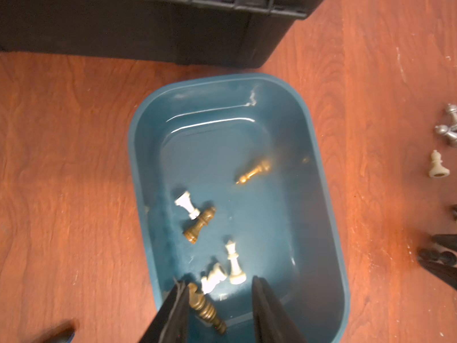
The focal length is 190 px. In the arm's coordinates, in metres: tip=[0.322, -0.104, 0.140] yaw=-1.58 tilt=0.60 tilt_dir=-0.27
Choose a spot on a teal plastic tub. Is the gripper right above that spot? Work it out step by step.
Teal plastic tub: at (205, 94)
Going straight down, the gripper lands at: (204, 235)
Offset right in the picture ≈ -0.003 m
Offset up in the picture ≈ 0.133 m
Picture right, in the arm's axes = (cos(yaw), sin(yaw)) = (cos(-1.58), sin(-1.58)) = (-0.009, -1.000)
Picture up, in the arm's axes = (-sin(yaw), cos(yaw)) = (1.000, -0.009)
Move = offset right × picture right + offset up × picture up = -0.003 × (-0.009, -1.000) + 0.133 × (1.000, -0.009) = (0.133, 0.002) m
Target = tip + move = (0.322, -0.104) + (0.133, 0.002) = (0.455, -0.102) m
Distance to move = √(0.133² + 0.002²) = 0.133 m
Lined up (within 0.02 m)? 0.133 ≥ 0.02, so no
